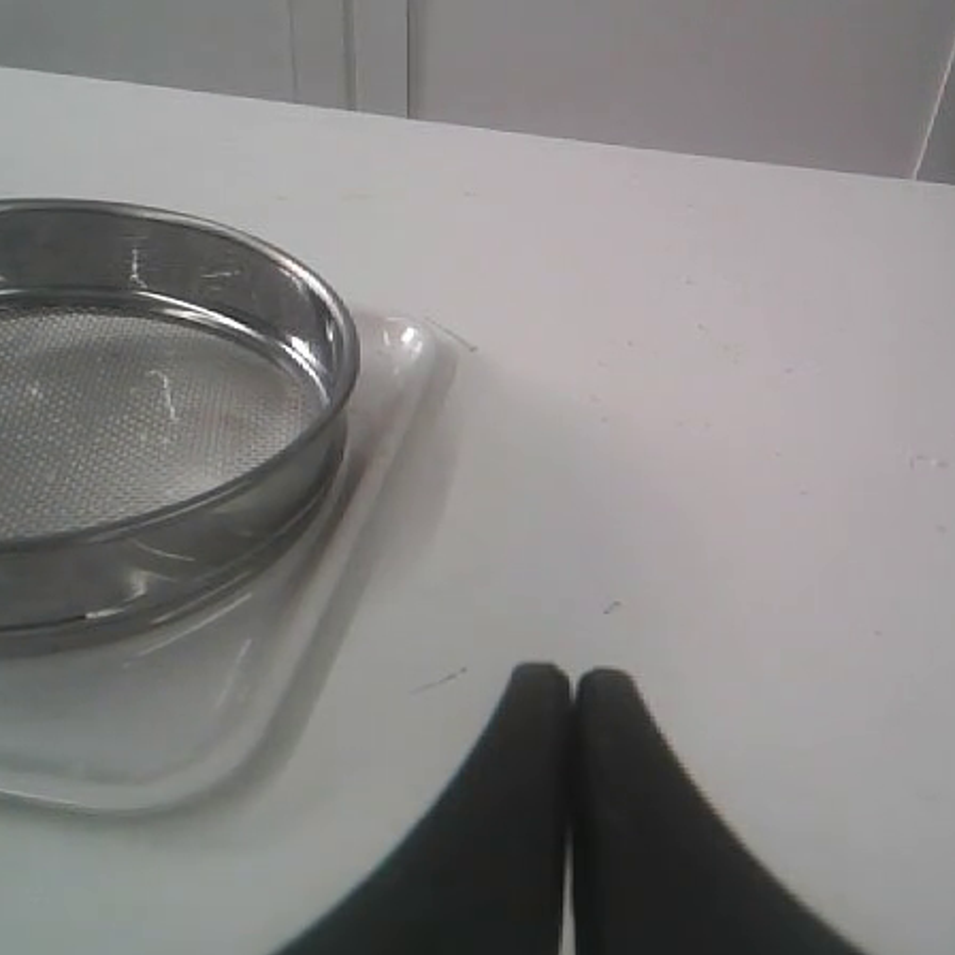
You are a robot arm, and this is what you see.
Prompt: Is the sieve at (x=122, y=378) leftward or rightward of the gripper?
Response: left

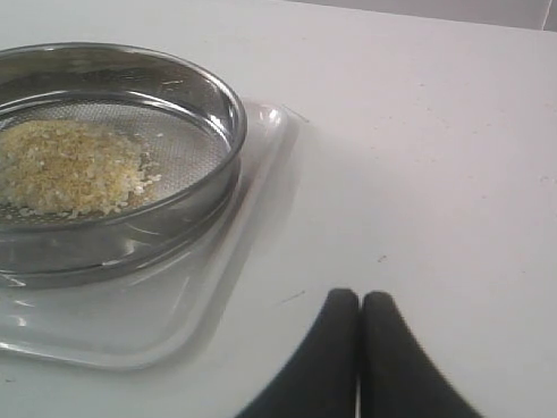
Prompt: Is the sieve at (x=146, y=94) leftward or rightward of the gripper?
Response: left

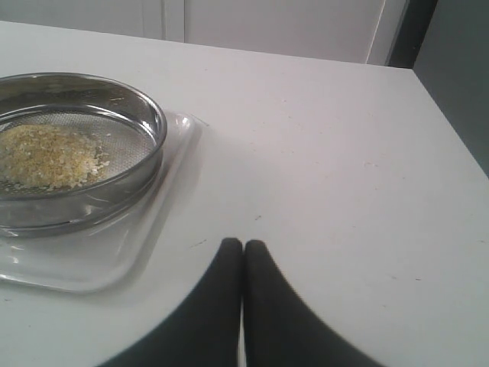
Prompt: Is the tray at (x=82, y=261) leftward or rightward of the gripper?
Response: left

